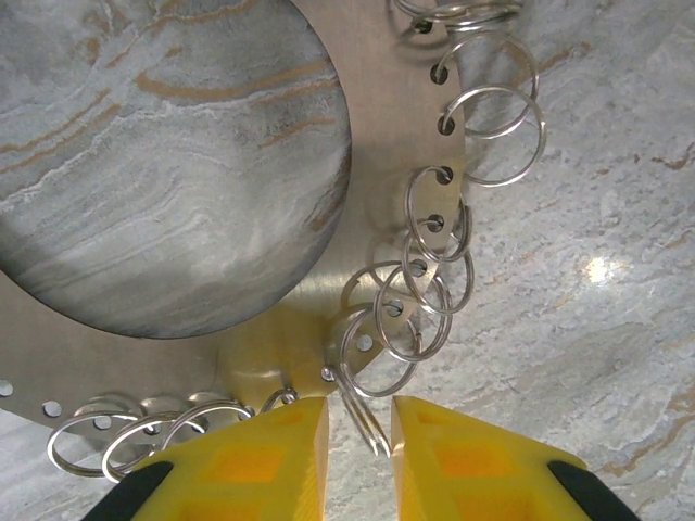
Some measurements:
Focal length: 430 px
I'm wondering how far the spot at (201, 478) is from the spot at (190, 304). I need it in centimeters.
4.9 centimetres
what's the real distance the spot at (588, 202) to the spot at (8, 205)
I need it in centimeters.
13.8 centimetres
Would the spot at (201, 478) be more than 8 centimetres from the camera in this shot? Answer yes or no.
No
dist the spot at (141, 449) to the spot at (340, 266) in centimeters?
6.9 centimetres
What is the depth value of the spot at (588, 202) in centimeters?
10.9 centimetres
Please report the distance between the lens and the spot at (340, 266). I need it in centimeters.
10.4 centimetres
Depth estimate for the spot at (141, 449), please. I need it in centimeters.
10.7 centimetres
